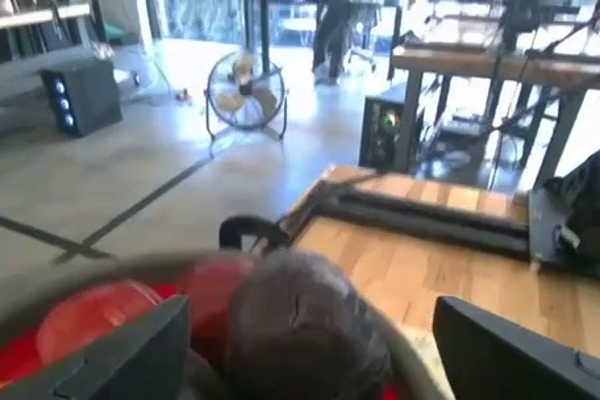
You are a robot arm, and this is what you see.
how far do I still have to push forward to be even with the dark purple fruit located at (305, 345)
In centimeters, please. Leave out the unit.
1.1
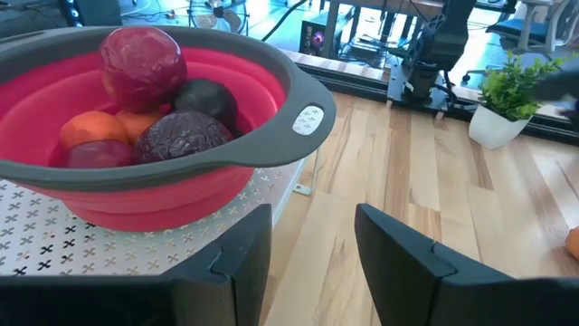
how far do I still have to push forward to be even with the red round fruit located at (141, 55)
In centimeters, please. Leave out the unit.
11.2
